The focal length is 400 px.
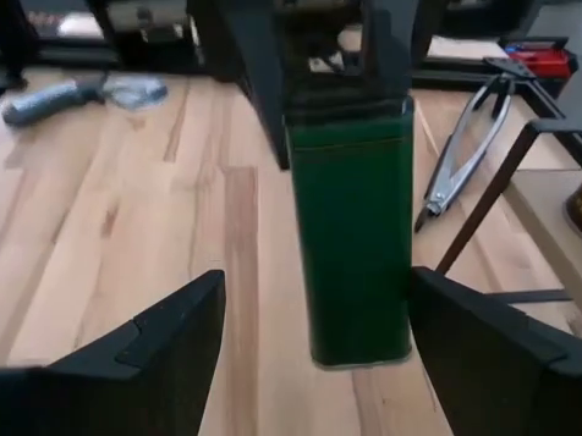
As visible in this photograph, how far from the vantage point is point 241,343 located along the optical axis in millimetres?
305

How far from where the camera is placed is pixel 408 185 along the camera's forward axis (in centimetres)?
10.0

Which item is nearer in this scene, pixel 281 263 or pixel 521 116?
pixel 281 263

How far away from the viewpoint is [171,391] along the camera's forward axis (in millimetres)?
67

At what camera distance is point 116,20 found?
16.5 centimetres

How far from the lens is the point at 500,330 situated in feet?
0.231

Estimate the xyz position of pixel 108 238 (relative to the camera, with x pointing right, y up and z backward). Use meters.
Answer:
(-0.167, -0.019, -0.359)

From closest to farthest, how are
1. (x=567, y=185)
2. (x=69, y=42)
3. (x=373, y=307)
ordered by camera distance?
1. (x=373, y=307)
2. (x=567, y=185)
3. (x=69, y=42)

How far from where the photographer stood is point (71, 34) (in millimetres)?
588

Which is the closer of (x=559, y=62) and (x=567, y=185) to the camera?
(x=567, y=185)

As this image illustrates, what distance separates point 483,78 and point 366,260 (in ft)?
2.025

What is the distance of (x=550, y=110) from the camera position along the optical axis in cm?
56.9

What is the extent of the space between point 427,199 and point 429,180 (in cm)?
5.3

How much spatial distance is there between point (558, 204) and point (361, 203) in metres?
0.178

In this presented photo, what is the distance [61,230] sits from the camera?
0.360 metres

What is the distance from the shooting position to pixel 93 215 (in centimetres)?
37.5

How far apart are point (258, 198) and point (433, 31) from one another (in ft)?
0.897

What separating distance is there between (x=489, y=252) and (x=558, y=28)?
3643 millimetres

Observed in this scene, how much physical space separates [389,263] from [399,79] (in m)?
0.047

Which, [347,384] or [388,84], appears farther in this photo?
[347,384]

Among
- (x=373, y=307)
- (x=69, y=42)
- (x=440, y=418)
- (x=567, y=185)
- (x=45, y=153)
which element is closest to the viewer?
(x=373, y=307)

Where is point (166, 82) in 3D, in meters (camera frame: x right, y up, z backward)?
(-0.173, 0.190, -0.551)

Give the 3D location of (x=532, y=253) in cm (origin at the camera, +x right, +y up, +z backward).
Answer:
(23.9, -3.5, -39.7)
